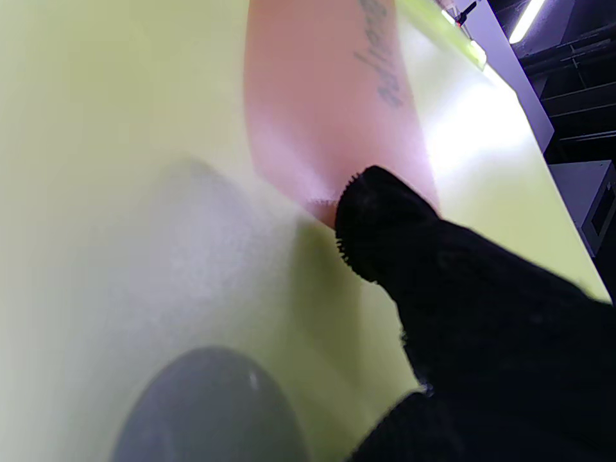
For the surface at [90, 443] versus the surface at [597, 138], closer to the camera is the surface at [90, 443].
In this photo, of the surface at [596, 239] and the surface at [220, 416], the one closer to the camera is the surface at [220, 416].
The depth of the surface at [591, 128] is 268 centimeters.
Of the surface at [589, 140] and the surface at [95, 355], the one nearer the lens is the surface at [95, 355].
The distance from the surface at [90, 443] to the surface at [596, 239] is 300 centimeters.
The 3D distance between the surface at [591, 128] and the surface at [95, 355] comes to 344 centimeters.
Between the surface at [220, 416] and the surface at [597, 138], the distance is 343 centimeters.
